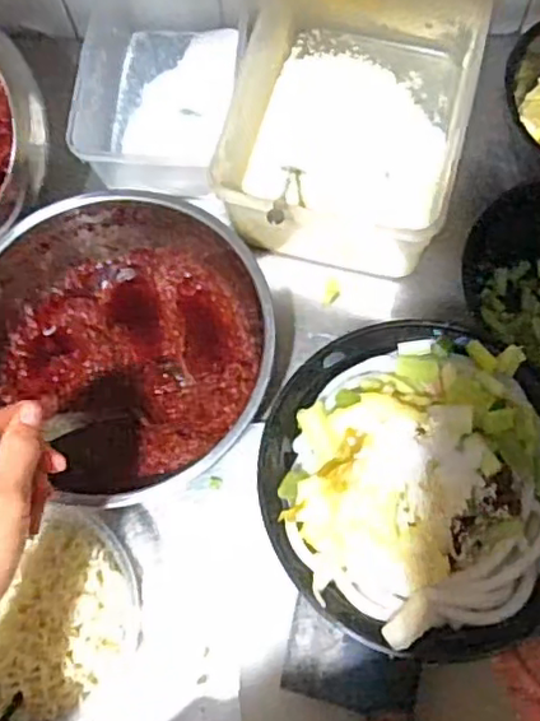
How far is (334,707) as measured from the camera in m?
0.528

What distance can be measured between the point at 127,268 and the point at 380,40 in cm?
33.7

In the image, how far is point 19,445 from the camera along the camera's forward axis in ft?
1.314

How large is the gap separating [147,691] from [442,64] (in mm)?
611

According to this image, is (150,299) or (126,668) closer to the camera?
(126,668)

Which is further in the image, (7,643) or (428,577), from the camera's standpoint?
(7,643)

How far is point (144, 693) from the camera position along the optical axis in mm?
572

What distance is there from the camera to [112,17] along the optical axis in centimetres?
67.9

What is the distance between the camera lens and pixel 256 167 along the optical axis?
2.204 ft

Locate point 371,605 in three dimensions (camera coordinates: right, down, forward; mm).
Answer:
(49, 118, 352)

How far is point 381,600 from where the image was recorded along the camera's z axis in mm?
354

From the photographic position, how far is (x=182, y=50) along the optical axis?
0.729m

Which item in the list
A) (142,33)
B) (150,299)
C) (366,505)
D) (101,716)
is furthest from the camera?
(142,33)

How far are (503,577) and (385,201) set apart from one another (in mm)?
389

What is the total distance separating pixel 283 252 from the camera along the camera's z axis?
660mm

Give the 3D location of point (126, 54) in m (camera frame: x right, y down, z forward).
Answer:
(-0.140, -0.301, 0.718)

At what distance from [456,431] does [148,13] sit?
1.895 ft

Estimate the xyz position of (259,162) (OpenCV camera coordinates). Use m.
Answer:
(-0.010, -0.184, 0.675)

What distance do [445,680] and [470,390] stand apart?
251 mm

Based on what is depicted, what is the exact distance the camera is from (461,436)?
34.7cm

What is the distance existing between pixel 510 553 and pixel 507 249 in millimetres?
360

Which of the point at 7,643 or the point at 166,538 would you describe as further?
the point at 166,538

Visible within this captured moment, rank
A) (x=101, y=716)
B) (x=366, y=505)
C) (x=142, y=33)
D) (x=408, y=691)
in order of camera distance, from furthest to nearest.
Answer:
1. (x=142, y=33)
2. (x=101, y=716)
3. (x=408, y=691)
4. (x=366, y=505)
